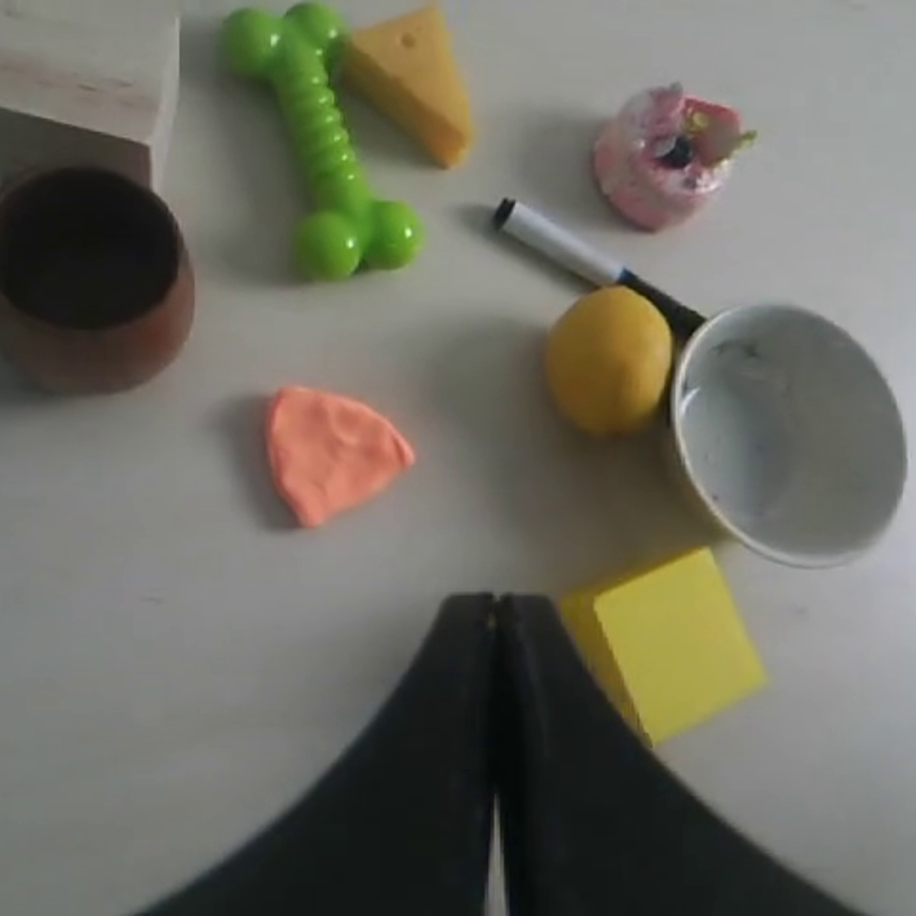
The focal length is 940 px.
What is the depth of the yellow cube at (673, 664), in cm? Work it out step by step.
True size ≈ 6.2 cm
Opposite edges: (633, 575), (698, 721)
Size in the image = √((698 − 633)² + (721 − 575)²) = 160 px
Depth = focal length × true size ÷ size in the image = 940 × 6.2 ÷ 160 = 36.4 cm
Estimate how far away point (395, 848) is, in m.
0.065
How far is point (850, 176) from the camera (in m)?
0.562
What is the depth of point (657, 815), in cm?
7.1
